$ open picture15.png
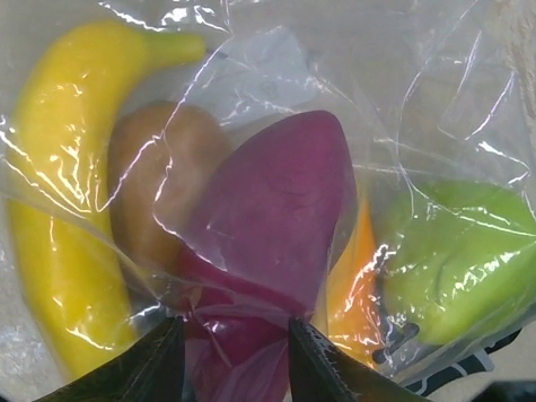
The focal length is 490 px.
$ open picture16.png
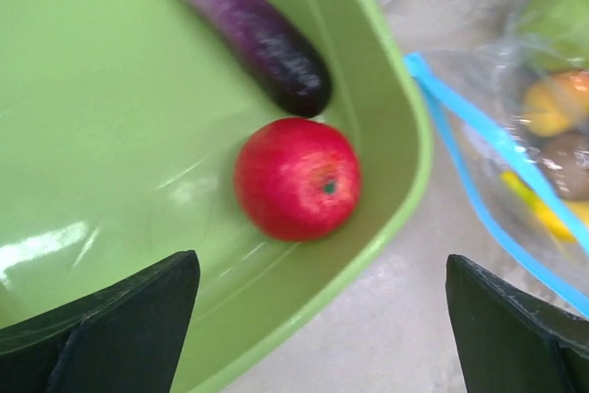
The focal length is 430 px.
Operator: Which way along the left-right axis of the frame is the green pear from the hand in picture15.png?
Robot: right
